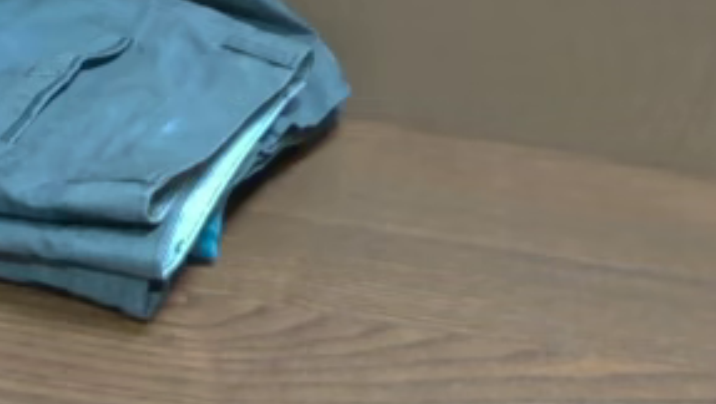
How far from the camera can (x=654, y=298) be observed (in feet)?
1.511

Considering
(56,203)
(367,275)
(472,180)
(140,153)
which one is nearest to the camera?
(56,203)

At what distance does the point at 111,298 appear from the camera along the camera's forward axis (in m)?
0.368

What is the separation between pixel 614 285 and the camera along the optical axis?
465mm

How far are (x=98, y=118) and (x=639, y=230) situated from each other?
0.343 metres

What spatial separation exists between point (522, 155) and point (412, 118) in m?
0.088

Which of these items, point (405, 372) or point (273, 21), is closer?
point (405, 372)

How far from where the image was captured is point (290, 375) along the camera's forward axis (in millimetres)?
361

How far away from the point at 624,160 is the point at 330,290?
311mm

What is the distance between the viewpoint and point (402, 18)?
0.581 metres

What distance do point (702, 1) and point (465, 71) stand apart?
0.171 meters

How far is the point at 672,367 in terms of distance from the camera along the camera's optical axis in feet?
1.323

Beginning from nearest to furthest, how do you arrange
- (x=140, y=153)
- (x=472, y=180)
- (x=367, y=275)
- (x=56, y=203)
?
(x=56, y=203), (x=140, y=153), (x=367, y=275), (x=472, y=180)

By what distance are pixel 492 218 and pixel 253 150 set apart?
0.532 feet

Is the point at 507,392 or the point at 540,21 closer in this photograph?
the point at 507,392

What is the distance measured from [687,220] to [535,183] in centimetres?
10.7

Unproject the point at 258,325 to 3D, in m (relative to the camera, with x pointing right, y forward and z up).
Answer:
(-0.047, 0.388, -0.059)

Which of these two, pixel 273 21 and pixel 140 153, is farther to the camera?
pixel 273 21

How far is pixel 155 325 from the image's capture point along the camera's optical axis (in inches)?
14.87

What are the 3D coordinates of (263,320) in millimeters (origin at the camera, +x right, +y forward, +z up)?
(-45, 392, -57)

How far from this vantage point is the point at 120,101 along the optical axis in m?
0.440

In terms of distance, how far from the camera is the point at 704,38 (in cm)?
57.1

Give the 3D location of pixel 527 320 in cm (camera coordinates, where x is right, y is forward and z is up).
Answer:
(9.0, 42.3, -6.3)
